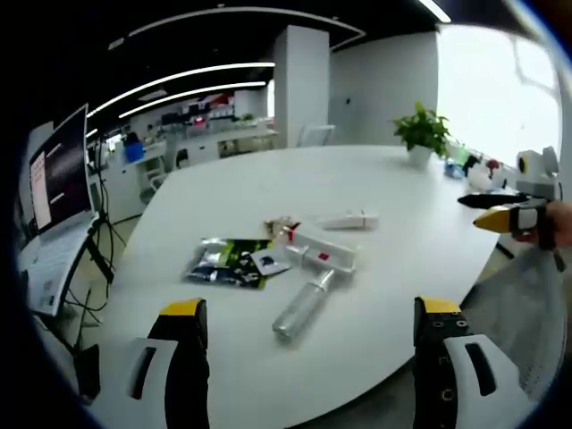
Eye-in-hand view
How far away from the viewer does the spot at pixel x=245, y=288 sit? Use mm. 272 millimeters or so.
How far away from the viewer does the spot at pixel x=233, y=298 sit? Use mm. 253 millimeters or so.
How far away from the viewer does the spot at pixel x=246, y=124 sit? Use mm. 4310 millimeters or so.
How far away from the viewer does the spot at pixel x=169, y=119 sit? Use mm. 3570 millimeters or so.
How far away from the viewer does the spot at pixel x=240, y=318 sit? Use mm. 225 millimeters or so.
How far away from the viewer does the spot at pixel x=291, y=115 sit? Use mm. 2480 millimeters or so.
